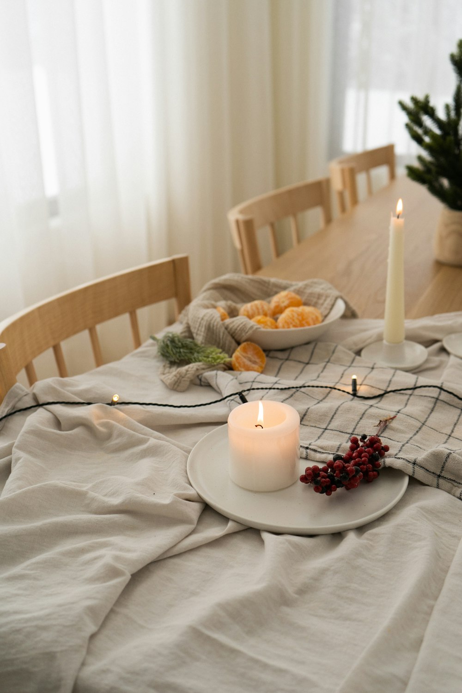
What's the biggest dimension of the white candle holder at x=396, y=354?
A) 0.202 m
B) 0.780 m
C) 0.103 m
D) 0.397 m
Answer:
C)
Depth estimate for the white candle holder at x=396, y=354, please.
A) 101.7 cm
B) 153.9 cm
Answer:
B)
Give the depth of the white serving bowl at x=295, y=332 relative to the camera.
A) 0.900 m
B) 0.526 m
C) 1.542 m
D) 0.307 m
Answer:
C)
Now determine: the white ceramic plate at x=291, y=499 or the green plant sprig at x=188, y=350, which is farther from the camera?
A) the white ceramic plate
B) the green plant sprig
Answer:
B)
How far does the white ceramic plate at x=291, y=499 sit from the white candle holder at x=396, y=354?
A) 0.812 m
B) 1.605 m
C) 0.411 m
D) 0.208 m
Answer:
C)
